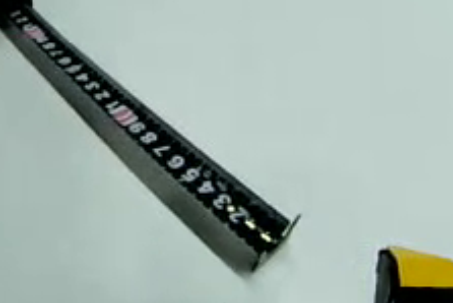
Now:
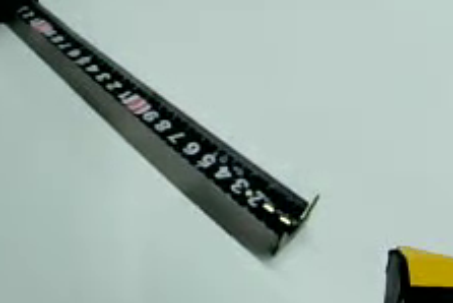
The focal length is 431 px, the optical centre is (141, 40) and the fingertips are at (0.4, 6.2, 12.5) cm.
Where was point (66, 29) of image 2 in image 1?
[57, 36]
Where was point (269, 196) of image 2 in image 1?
[250, 212]
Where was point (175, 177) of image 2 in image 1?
[159, 190]
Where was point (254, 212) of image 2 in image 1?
[235, 228]
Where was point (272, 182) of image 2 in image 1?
[255, 198]
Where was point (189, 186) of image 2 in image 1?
[173, 199]
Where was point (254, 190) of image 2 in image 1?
[237, 205]
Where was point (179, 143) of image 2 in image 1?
[164, 156]
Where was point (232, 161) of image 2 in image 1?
[216, 176]
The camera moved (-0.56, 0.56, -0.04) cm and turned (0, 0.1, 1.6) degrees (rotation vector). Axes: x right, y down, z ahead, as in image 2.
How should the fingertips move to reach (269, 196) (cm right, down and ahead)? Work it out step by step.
In image 1: (250, 212)
Lens distortion: large, but it mostly cancels out here
With the camera's turn undone = (250, 212) rotated by (0, -0.1, -1.6) degrees = (254, 209)
Disparity in x = 254 - 269 = -15 px
Pixels from centre = 254 - 141 = 113 px
Depth = (focal length * move right - pixels from centre * move ahead) / disparity = (431 * (-0.56) - 113 * (-0.04)) / (-15) = (-241.36 - (-4.52)) / (-15) = -236.84 / (-15) = 15.8 cm
Right of the camera ~ 5.0 cm
Down from the camera ~ 6.1 cm
Offset = (right, down, depth) - fingertips = (5.0, 6.1, 15.8) - (0.4, 6.2, 12.5) = (4.6, -0.1, 3.3) cm
Between the fingers? no
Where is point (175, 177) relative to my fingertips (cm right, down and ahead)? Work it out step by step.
In image 1: (159, 190)
Lens distortion: small
With the camera's turn undone = (159, 190) rotated by (0, -0.1, -1.6) degrees = (162, 189)
Disparity in x = 162 - 175 = -13 px
Pixels from centre = 162 - 141 = 21 px
Depth = (focal length * move right - pixels from centre * move ahead) / disparity = (431 * (-0.56) - 21 * (-0.04)) / (-13) = (-241.36 - (-0.84)) / (-13) = -240.52 / (-13) = 18.5 cm
Right of the camera ~ 1.5 cm
Down from the camera ~ 6.1 cm
Offset = (right, down, depth) - fingertips = (1.5, 6.1, 18.5) - (0.4, 6.2, 12.5) = (1.1, -0.1, 6.0) cm
Between the fingers? no
